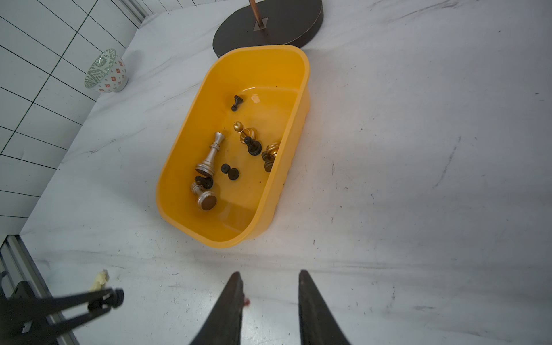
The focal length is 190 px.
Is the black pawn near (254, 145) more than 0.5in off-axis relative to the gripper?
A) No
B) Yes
B)
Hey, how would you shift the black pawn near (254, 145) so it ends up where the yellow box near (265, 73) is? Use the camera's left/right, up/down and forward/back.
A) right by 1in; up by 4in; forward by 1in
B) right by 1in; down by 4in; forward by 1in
A)
